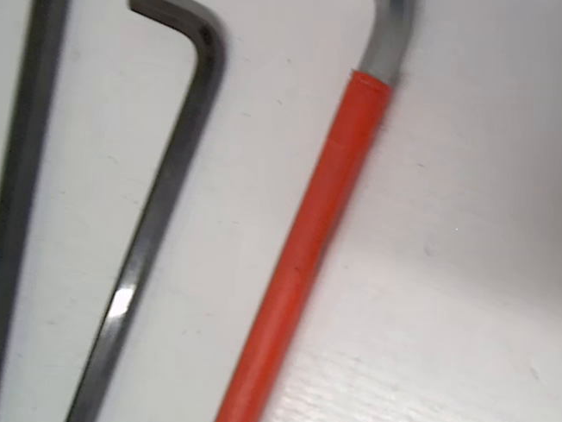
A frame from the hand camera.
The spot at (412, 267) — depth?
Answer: 18.8cm.
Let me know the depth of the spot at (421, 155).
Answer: 18.6cm.
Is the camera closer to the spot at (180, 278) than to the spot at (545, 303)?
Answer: No.
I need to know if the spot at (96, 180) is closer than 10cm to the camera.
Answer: No.
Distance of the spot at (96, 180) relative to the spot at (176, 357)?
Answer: 7.0cm.
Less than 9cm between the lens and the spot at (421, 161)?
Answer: No.
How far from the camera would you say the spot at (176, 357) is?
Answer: 23.0cm.
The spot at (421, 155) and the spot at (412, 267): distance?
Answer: 3.4cm.
